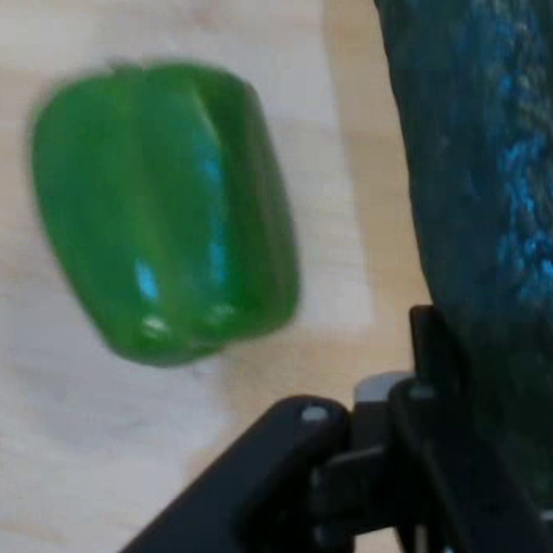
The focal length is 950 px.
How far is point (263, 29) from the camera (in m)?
0.313
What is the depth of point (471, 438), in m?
0.119
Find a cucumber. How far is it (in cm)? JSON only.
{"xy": [493, 165], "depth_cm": 15.8}
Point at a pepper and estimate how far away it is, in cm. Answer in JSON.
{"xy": [161, 214], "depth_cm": 25.0}
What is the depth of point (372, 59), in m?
0.308
